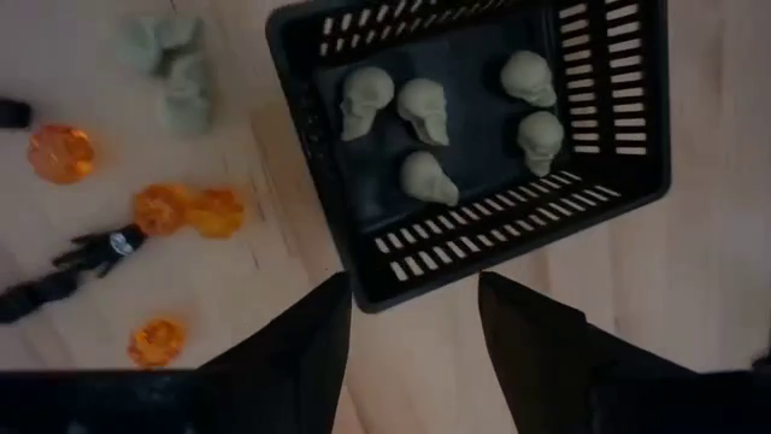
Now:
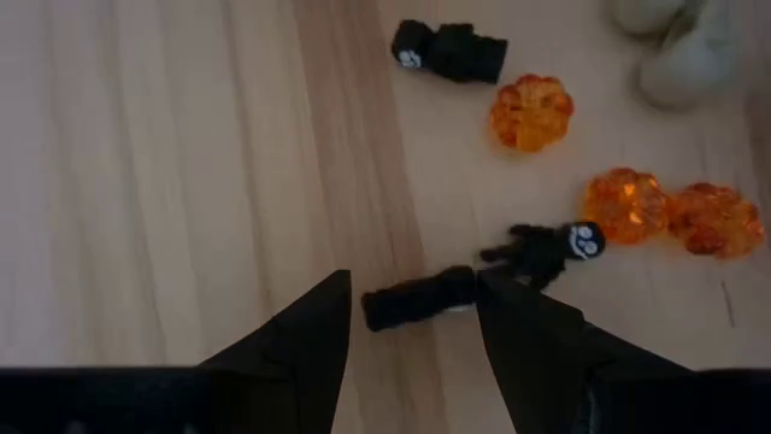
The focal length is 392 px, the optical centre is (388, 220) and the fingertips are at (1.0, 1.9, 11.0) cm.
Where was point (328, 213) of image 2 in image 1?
out of view
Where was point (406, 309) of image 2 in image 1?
[5, 311]
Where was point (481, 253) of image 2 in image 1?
[53, 262]
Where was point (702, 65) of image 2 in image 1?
[169, 120]
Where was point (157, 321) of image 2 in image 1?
out of view
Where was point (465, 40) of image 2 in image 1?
out of view
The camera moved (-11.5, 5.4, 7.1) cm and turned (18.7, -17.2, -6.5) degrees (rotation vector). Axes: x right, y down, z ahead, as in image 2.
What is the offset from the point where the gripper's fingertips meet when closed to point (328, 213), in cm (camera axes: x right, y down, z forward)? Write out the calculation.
In image 1: out of view, so can't triangulate
Depth: about 12.2 cm
Right of the camera = (x - centre x) * depth / focal length = (328 - 388) * 12.2 / 392 = -1.9 cm
Down from the camera = (y - centre y) * depth / focal length = (213 - 220) * 12.2 / 392 = -0.2 cm
From the fingertips = (right, down, depth) - fingertips = (-1.9, -0.2, 12.2) - (1.0, 1.9, 11.0) = (-2.9, -2.1, 1.2) cm
Would the fingertips close on that exact spot? no
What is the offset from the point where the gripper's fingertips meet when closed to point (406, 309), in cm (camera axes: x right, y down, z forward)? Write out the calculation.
In image 1: (5, 311)
Lens distortion: small
With the camera's turn undone = (5, 311) rotated by (-18.7, 17.2, 6.5) degrees = (149, 389)
Parallax in x = 149 - 406 = -257 px
Pixels from centre = 149 - 388 = -239 px
Depth = (focal length * move right - pixels from centre * move ahead) / parallax = (392 * (-11.5) - (-239) * 7.1) / (-257) = (-4508 - (-1696.9)) / (-257) = -2811.1 / (-257) = 10.9 cm
Right of the camera = (x - centre x) * depth / focal length = (406 - 388) * 10.9 / 392 = 0.5 cm
Down from the camera = (y - centre y) * depth / focal length = (309 - 220) * 10.9 / 392 = 2.5 cm
From the fingertips = (right, down, depth) - fingertips = (0.5, 2.5, 10.9) - (1.0, 1.9, 11.0) = (-0.5, 0.6, -0.1) cm
Would the fingertips close on that exact spot? yes
